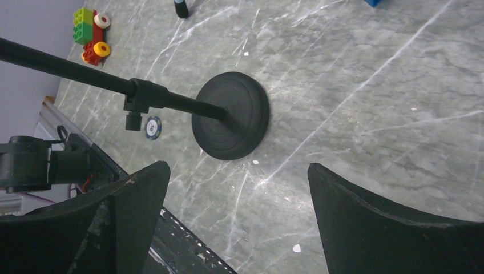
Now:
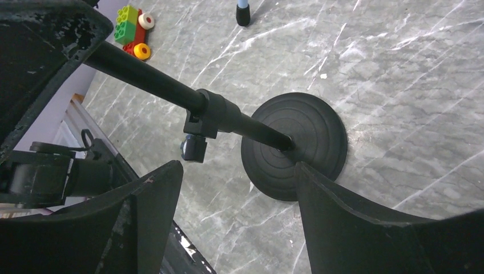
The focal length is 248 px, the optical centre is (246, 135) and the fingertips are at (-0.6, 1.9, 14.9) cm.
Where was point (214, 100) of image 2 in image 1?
[143, 85]
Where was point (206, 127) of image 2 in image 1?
[138, 105]
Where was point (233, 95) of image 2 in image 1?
[181, 78]
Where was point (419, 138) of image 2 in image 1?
[311, 93]
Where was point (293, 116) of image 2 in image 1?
[227, 92]
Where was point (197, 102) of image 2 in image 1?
[129, 87]
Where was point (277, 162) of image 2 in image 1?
[217, 130]
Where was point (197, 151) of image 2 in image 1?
[134, 123]
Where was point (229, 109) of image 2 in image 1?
[157, 90]
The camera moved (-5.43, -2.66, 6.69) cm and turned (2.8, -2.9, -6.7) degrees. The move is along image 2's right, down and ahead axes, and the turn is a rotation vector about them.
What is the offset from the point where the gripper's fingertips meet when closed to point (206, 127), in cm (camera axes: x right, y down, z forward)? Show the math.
Same point in image 1: (138, 105)
Lens distortion: small
With the camera's turn undone = (138, 105) rotated by (-2.8, 2.9, 6.7) degrees = (157, 106)
Shift in x = 157 - 206 = -49 px
Pixels from centre = 157 - 246 = -89 px
Depth = (focal length * move right - pixels from centre * move ahead) / shift = (248 * (-5.43) - (-89) * 6.69) / (-49) = (-1346.64 - (-595.41)) / (-49) = -751.23 / (-49) = 15.3 cm
Right of the camera = (x - centre x) * depth / focal length = (206 - 246) * 15.3 / 248 = -2.5 cm
Down from the camera = (y - centre y) * depth / focal length = (127 - 135) * 15.3 / 248 = -0.5 cm
Offset = (right, down, depth) - fingertips = (-2.5, -0.5, 15.3) - (-0.6, 1.9, 14.9) = (-1.9, -2.4, 0.4) cm
Would the fingertips close on that exact spot? no
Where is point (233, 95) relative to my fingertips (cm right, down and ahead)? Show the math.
Same point in image 1: (181, 78)
Lens distortion: small
With the camera's turn undone = (181, 78) rotated by (-2.8, 2.9, 6.7) degrees = (201, 85)
Shift in x = 201 - 233 = -32 px
Pixels from centre = 201 - 246 = -45 px
Depth = (focal length * move right - pixels from centre * move ahead) / shift = (248 * (-5.43) - (-45) * 6.69) / (-32) = (-1346.64 - (-301.05)) / (-32) = -1045.59 / (-32) = 32.7 cm
Right of the camera = (x - centre x) * depth / focal length = (233 - 246) * 32.7 / 248 = -1.7 cm
Down from the camera = (y - centre y) * depth / focal length = (95 - 135) * 32.7 / 248 = -5.3 cm
Offset = (right, down, depth) - fingertips = (-1.7, -5.3, 32.7) - (-0.6, 1.9, 14.9) = (-1.1, -7.2, 17.8) cm
Would the fingertips close on that exact spot? no
